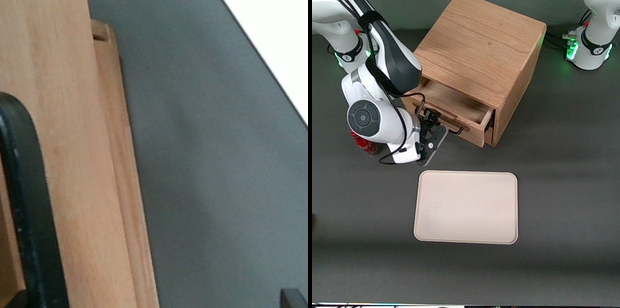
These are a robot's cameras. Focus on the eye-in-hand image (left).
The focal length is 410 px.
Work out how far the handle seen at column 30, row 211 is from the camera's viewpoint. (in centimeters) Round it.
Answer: 13cm
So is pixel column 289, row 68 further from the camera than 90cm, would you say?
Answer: nope
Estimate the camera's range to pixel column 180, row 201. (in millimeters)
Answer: 424mm
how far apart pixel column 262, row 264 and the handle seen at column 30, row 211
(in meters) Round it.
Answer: 0.32m
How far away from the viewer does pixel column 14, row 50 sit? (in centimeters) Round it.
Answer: 19cm
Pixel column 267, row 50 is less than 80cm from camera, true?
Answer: yep
